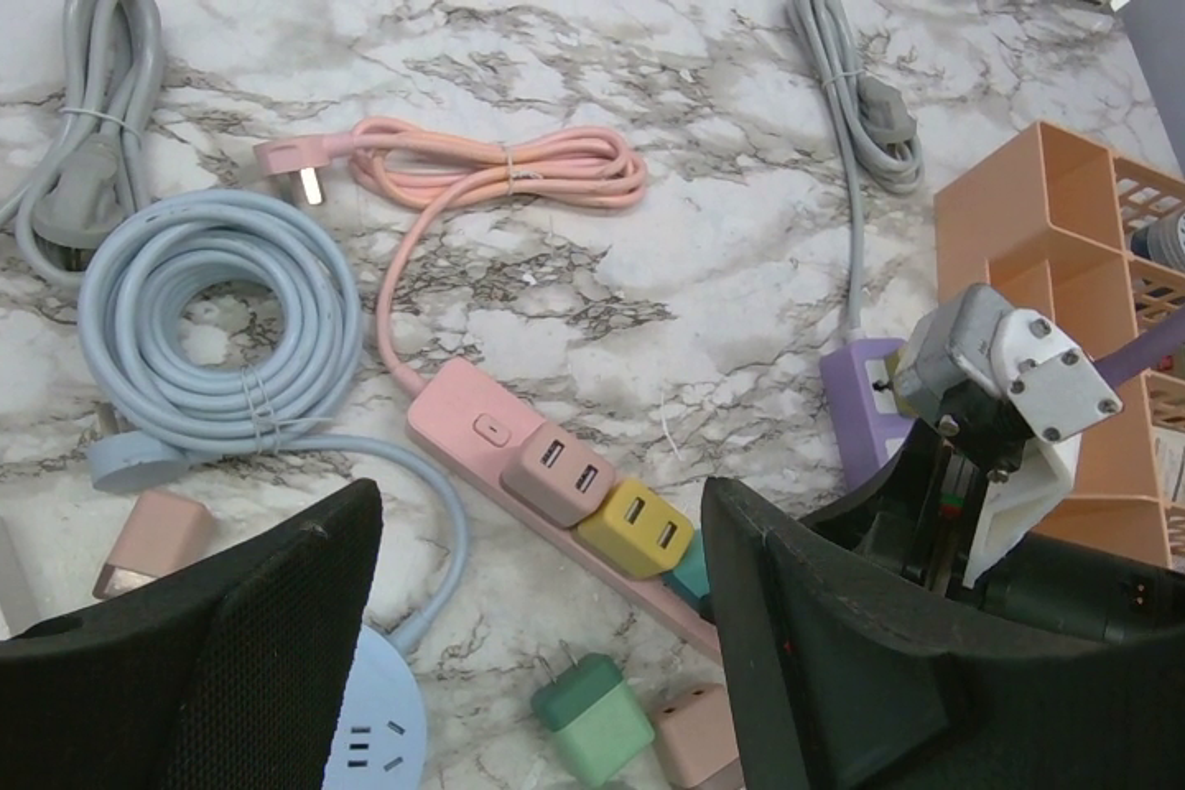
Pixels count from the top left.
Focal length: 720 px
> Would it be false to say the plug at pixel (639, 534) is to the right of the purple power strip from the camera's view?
Yes.
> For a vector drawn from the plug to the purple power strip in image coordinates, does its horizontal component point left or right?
Right.
